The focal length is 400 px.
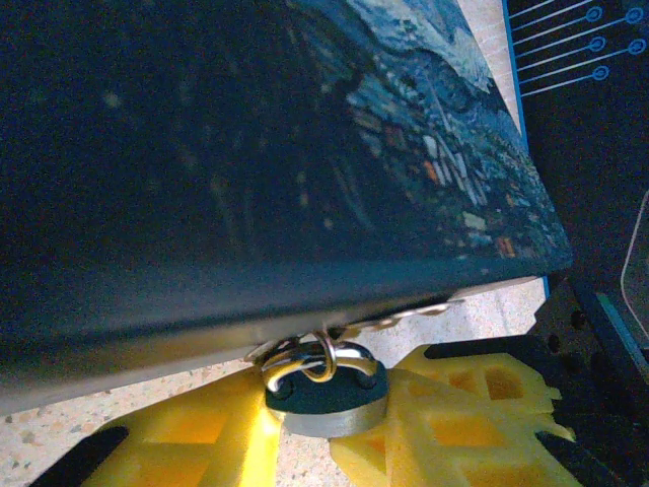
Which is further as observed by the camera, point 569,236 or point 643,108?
point 569,236

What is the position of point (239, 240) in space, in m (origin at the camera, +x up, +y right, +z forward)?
(0.000, -0.010, 0.046)

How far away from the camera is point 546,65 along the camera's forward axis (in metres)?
0.550

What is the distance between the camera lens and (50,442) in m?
0.104

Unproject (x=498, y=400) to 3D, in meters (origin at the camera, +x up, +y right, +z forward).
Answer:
(-0.047, 0.052, 0.116)

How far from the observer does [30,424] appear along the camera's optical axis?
0.331 ft

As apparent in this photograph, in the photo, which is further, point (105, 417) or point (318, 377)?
point (105, 417)

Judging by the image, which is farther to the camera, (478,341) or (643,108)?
(643,108)

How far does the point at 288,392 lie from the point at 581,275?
63.8cm

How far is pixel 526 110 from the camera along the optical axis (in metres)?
0.577

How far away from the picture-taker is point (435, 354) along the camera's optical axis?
13.1 centimetres

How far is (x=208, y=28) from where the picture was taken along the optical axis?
2.02 inches

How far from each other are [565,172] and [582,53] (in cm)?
15.9

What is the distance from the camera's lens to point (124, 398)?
119 mm

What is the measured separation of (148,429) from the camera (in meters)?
0.063

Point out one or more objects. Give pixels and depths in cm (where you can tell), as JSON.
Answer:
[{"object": "dark-blue tin", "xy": [304, 152]}, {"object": "padlock", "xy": [325, 398], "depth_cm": 7.8}, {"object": "small metal hasp", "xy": [385, 323]}, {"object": "thin silvery shackle", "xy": [320, 355], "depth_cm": 7.6}]

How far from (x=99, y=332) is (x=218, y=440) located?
0.034 m

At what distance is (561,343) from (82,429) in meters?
0.156
